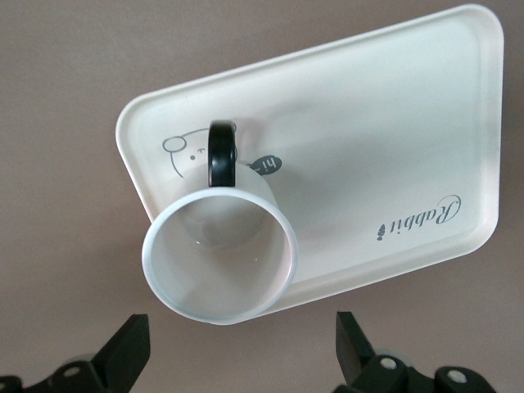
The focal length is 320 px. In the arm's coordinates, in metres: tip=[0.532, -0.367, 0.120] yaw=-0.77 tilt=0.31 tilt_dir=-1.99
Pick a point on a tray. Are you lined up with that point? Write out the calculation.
Tray: pixel (370, 130)
Where the gripper would land: (236, 220)
Gap right in the image: about 0.116 m
Gap up in the image: about 0.072 m
Image right, in the arm's axes = (cos(yaw), sin(yaw)) = (cos(-0.77), sin(-0.77)) = (0.718, -0.696)
Image up, in the arm's axes = (-sin(yaw), cos(yaw)) = (0.696, 0.718)
Move = gap right * image right + gap up * image up = 0.116 * (0.718, -0.696) + 0.072 * (0.696, 0.718) = (0.133, -0.029) m
New position = tip + move = (0.532, -0.367) + (0.133, -0.029) = (0.665, -0.396) m
Distance to move = sqrt(0.133^2 + (-0.029)^2) = 0.136 m
Lined up (within 0.02 m)? 0.136 >= 0.02, so no
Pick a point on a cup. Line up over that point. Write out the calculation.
Cup: pixel (219, 250)
Where the gripper would land: (236, 220)
Gap right in the image: about -0.017 m
Gap up in the image: about -0.027 m
Image right, in the arm's axes = (cos(yaw), sin(yaw)) = (cos(-0.77), sin(-0.77)) = (0.718, -0.696)
Image up, in the arm's axes = (-sin(yaw), cos(yaw)) = (0.696, 0.718)
Move = gap right * image right + gap up * image up = -0.017 * (0.718, -0.696) + (-0.027) * (0.696, 0.718) = (-0.031, -0.008) m
New position = tip + move = (0.532, -0.367) + (-0.031, -0.008) = (0.501, -0.375) m
Distance to move = sqrt((-0.031)^2 + (-0.008)^2) = 0.032 m
Lined up already (within 0.02 m)? 0.032 >= 0.02, so no
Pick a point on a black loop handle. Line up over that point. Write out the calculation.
Black loop handle: pixel (221, 146)
Where the gripper would land: (236, 220)
Gap right in the image: about -0.007 m
Gap up in the image: about 0.079 m
Image right, in the arm's axes = (cos(yaw), sin(yaw)) = (cos(-0.77), sin(-0.77)) = (0.718, -0.696)
Image up, in the arm's axes = (-sin(yaw), cos(yaw)) = (0.696, 0.718)
Move = gap right * image right + gap up * image up = -0.007 * (0.718, -0.696) + 0.079 * (0.696, 0.718) = (0.050, 0.062) m
New position = tip + move = (0.532, -0.367) + (0.050, 0.062) = (0.582, -0.305) m
Distance to move = sqrt(0.050^2 + 0.062^2) = 0.080 m
Lined up already (within 0.02 m)? 0.080 >= 0.02, so no
